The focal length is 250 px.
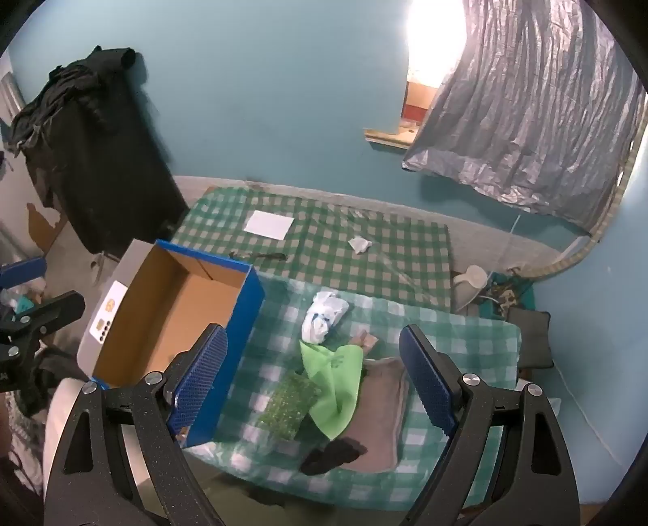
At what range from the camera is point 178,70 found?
625 millimetres

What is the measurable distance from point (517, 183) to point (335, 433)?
864mm

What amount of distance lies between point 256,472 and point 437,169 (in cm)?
88.4

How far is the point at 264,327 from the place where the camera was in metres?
0.444

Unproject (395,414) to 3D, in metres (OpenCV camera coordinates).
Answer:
(0.124, 0.234, 0.315)

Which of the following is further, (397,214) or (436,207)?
(397,214)

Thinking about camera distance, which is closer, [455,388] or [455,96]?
[455,388]

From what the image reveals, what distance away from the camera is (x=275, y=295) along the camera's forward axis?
47.7 centimetres

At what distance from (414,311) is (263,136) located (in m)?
0.807

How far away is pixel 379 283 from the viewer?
0.857 meters

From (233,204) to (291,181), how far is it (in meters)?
0.290

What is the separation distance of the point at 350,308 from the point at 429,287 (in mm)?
512

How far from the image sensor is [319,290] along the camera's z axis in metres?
0.479

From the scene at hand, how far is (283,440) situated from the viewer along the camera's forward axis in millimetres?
333

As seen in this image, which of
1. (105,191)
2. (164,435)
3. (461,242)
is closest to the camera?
(164,435)

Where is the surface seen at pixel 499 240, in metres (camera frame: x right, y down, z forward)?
(0.858, -0.098, 0.919)

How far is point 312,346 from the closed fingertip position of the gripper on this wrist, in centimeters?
29.6

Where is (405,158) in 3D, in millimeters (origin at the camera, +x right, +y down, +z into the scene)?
(273, -310, 667)

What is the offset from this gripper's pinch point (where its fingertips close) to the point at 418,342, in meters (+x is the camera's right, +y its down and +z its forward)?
(0.042, -0.003, -0.036)

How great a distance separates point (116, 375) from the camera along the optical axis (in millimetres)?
332

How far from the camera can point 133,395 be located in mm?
56

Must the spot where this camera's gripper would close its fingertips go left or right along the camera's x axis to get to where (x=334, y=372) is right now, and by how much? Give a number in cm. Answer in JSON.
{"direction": "right", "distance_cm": 3.0}

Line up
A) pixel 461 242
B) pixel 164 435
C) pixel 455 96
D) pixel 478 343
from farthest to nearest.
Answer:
pixel 461 242, pixel 455 96, pixel 478 343, pixel 164 435

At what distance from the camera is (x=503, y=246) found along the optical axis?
935 mm

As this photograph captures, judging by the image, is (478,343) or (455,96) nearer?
(478,343)

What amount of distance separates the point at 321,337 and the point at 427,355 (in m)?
0.313

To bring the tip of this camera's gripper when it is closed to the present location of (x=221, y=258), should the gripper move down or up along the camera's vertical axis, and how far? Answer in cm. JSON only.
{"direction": "up", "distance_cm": 4.1}
